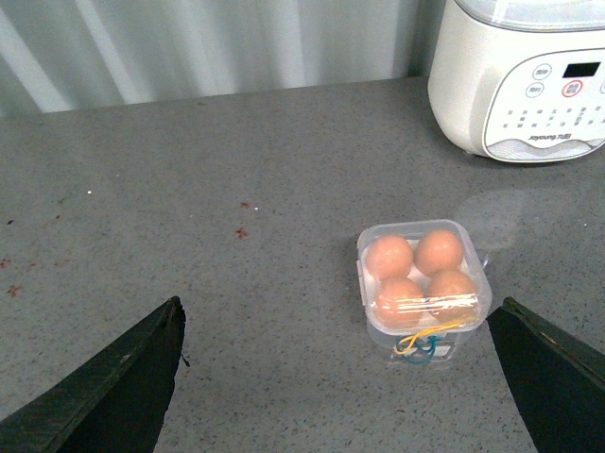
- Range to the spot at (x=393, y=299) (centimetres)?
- roughly 30.1 cm
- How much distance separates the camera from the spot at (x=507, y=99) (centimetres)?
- roughly 40.0 cm
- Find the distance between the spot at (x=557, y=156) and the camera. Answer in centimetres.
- roughly 44.7 cm
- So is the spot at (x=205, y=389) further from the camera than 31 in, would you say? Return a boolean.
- false
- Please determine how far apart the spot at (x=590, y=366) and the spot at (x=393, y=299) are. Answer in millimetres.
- roughly 231 mm
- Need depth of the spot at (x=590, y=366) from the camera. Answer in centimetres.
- roughly 7.2 cm
